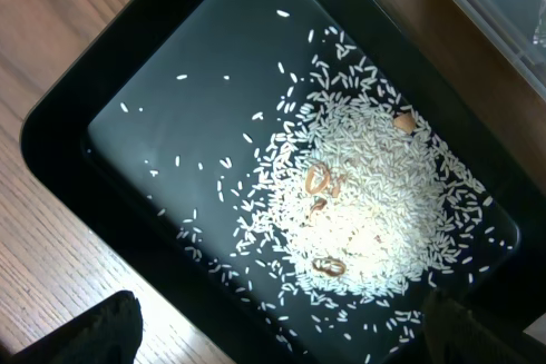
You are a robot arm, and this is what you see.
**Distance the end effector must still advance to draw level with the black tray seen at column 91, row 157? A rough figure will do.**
Measured along the approach axis, the fingertips are short of the black tray seen at column 91, row 157 by 14 cm.

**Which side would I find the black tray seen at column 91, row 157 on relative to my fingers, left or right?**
The lateral correction needed for the black tray seen at column 91, row 157 is to the left.

